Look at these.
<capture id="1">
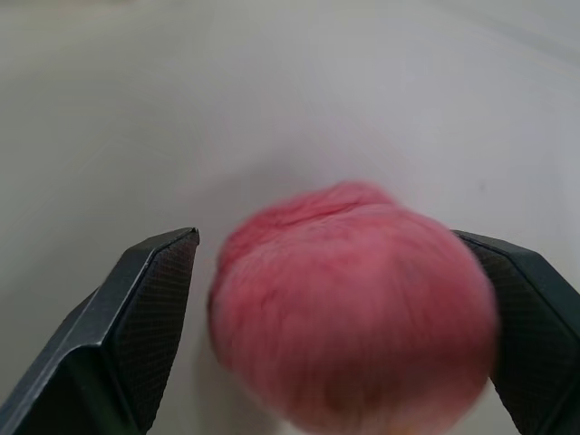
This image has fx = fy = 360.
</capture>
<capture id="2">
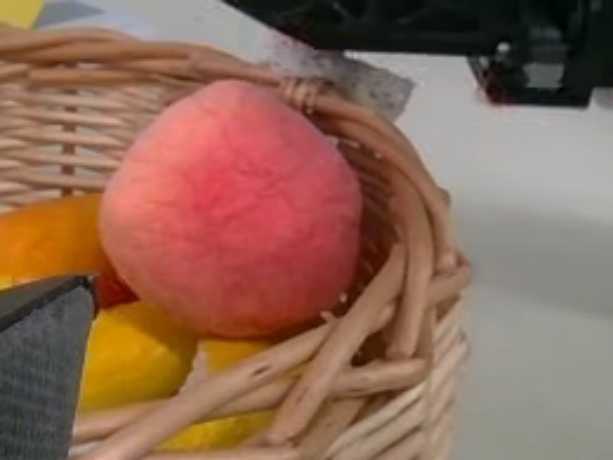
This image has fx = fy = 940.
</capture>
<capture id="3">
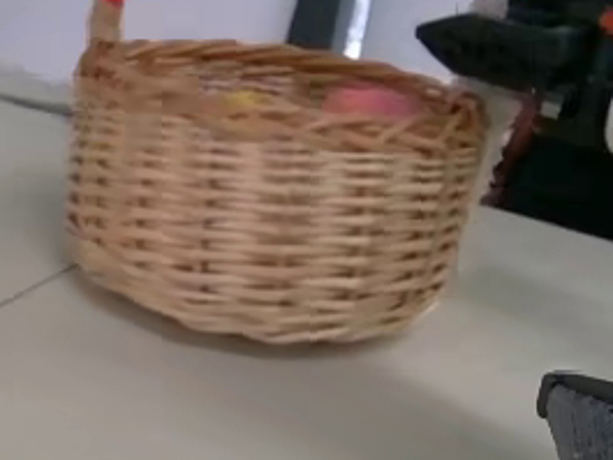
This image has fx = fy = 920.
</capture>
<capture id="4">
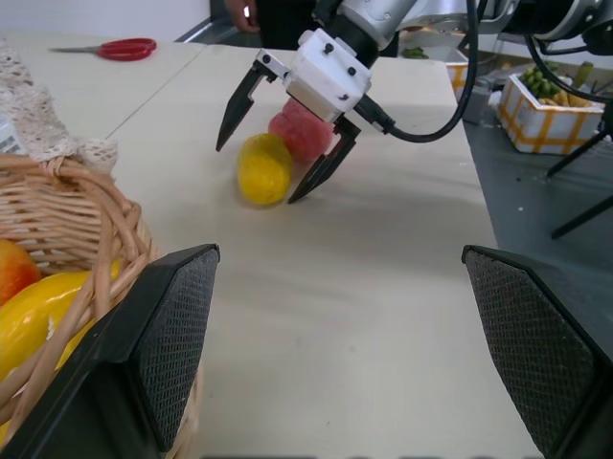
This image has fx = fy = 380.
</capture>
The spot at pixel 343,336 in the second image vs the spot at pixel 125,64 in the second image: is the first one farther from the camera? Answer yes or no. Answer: no
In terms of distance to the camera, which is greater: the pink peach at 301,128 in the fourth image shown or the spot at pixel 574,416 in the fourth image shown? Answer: pink peach at 301,128 in the fourth image shown
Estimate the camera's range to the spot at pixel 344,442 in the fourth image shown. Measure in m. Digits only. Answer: 0.180
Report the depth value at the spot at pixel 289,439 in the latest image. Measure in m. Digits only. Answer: 0.181
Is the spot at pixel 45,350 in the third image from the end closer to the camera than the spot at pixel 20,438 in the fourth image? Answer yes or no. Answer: no
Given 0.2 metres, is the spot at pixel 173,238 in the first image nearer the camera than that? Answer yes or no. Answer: yes
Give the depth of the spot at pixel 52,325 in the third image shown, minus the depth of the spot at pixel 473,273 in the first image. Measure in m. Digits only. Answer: 0.316
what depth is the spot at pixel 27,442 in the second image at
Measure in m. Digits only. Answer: 0.083
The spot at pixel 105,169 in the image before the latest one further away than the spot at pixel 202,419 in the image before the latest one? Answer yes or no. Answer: yes
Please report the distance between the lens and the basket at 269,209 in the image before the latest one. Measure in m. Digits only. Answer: 0.375
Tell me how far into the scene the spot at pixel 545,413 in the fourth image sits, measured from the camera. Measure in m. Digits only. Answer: 0.067
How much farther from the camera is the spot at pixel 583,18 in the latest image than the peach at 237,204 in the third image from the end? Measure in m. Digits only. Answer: 0.080
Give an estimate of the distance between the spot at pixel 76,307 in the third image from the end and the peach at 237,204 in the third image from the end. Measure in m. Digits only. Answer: 0.109
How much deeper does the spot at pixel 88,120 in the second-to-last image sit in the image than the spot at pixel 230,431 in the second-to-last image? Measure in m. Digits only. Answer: 0.065
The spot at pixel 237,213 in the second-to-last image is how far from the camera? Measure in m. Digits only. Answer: 0.376
